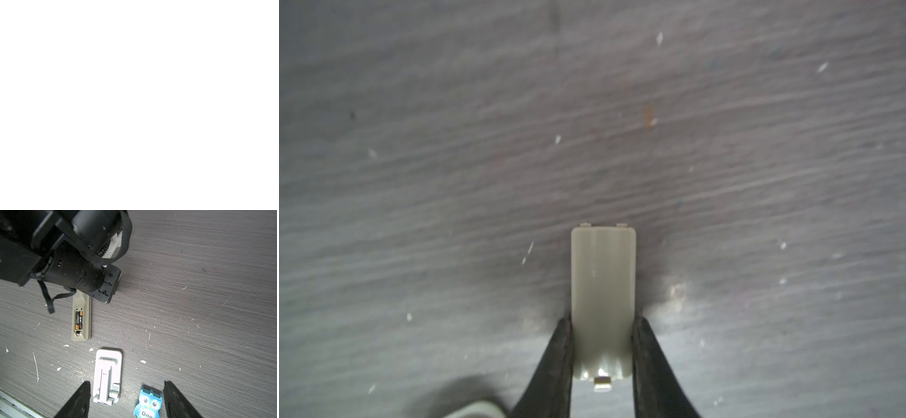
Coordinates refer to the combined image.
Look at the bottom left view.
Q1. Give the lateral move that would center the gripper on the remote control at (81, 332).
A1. left: 11.4 cm

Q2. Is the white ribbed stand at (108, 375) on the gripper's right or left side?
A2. left

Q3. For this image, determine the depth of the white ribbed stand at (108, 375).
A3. 27.3 cm

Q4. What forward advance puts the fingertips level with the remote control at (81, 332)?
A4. 19.5 cm

